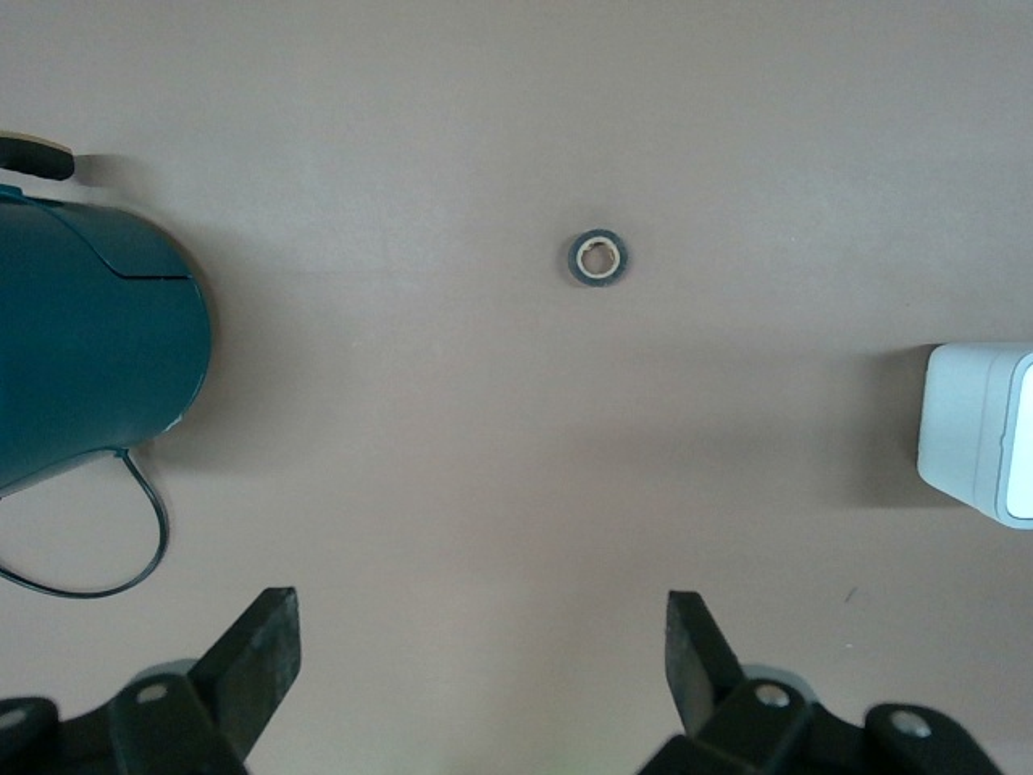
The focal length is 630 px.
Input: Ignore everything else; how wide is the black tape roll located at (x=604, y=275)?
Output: Close to 5.6 centimeters.
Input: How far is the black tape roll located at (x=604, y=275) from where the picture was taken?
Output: It's 58.9 centimeters away.
